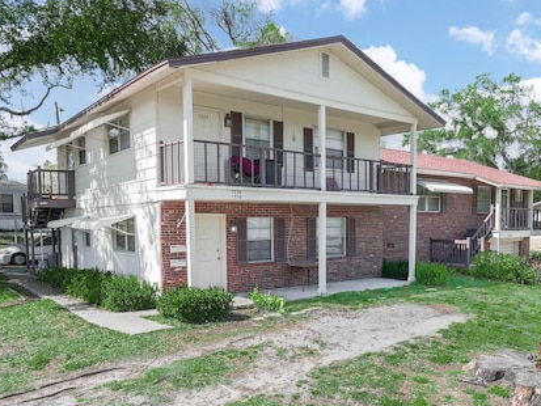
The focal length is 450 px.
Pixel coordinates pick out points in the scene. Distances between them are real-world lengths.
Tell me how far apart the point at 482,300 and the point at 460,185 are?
31.1 feet

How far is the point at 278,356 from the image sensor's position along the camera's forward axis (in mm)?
7592

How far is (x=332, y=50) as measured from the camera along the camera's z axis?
1368 cm

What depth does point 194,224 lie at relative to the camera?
11.4 m

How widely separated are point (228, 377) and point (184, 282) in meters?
5.45

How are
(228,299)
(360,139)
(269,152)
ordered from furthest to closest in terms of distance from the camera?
(360,139)
(269,152)
(228,299)

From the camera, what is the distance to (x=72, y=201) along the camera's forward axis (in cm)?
1665

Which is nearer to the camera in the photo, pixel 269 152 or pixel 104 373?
pixel 104 373

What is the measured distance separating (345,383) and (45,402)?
4085mm

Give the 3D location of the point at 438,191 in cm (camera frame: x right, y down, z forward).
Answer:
(734, -49, 1961)

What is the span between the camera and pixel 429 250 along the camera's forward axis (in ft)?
66.9

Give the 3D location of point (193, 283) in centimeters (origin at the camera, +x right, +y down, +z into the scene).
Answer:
(-184, 192, 1084)

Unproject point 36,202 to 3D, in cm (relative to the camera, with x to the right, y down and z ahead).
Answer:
(-826, -3, 1605)

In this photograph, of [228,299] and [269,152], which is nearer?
[228,299]

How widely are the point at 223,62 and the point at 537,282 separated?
600 inches

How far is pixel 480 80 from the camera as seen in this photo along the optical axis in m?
38.8

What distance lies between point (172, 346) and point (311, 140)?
8.72m

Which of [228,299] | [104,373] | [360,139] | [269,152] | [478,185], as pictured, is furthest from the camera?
[478,185]

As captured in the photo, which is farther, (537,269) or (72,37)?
(537,269)

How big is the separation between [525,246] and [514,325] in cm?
1548

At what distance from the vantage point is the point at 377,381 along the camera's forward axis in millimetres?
6604

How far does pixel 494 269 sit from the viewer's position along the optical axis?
1786 centimetres

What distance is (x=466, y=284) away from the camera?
52.9 ft
